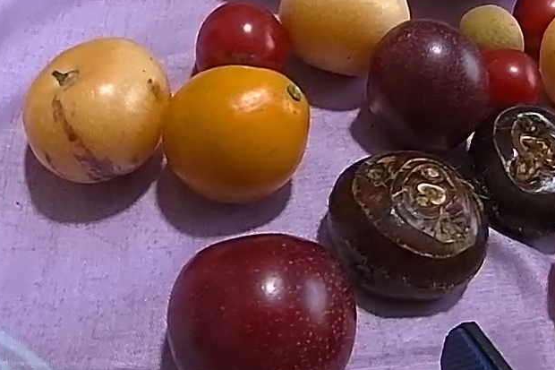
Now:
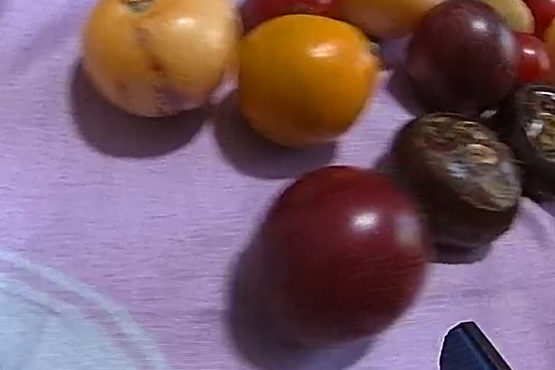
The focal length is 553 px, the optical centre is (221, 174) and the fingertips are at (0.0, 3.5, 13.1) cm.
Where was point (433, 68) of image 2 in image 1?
[386, 103]
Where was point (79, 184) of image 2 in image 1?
[27, 248]
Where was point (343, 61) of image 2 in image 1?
[267, 111]
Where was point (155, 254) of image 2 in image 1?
[86, 315]
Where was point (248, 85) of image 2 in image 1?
[171, 145]
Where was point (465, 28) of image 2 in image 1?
[415, 55]
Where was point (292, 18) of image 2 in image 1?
[218, 71]
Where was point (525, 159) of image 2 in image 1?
[499, 193]
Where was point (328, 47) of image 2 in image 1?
[253, 98]
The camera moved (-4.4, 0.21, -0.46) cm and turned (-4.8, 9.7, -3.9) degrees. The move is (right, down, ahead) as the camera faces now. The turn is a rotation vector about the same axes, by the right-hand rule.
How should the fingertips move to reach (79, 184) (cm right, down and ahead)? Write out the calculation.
Match in image 1: (27, 248)
Lens distortion: small
Without the rotation = (27, 248) rotated by (4.8, -9.7, 3.9) degrees = (-88, 188)
Disparity in x = -88 − 79 = -167 px
Pixels from centre = -88 − 221 = -309 px
Depth = (focal length × move right − pixels from centre × move ahead) / disparity = (553 × (-4.4) − (-309) × (-0.46)) / (-167) = (-2433.2 − 142.14) / (-167) = -2575.34 / (-167) = 15.4 cm
Right of the camera = (x − centre x) × depth / focal length = (79 − 221) × 15.4 / 553 = -4.0 cm
Down from the camera = (y − centre y) × depth / focal length = (184 − 174) × 15.4 / 553 = 0.3 cm
From the fingertips = (right, down, depth) − fingertips = (-4.0, 0.3, 15.4) − (0.0, 3.5, 13.1) = (-4.0, -3.2, 2.3) cm
Between the fingers? no
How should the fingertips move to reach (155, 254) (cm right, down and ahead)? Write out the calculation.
Match in image 1: (86, 315)
Lens distortion: small
Without the rotation = (86, 315) rotated by (4.8, -9.7, 3.9) degrees = (-23, 260)
Disparity in x = -23 − 155 = -178 px
Pixels from centre = -23 − 221 = -244 px
Depth = (focal length × move right − pixels from centre × move ahead) / disparity = (553 × (-4.4) − (-244) × (-0.46)) / (-178) = (-2433.2 − 112.24) / (-178) = -2545.44 / (-178) = 14.3 cm
Right of the camera = (x − centre x) × depth / focal length = (155 − 221) × 14.3 / 553 = -1.7 cm
Down from the camera = (y − centre y) × depth / focal length = (254 − 174) × 14.3 / 553 = 2.1 cm
From the fingertips = (right, down, depth) − fingertips = (-1.7, 2.1, 14.3) − (0.0, 3.5, 13.1) = (-1.7, -1.4, 1.2) cm
Between the fingers? no
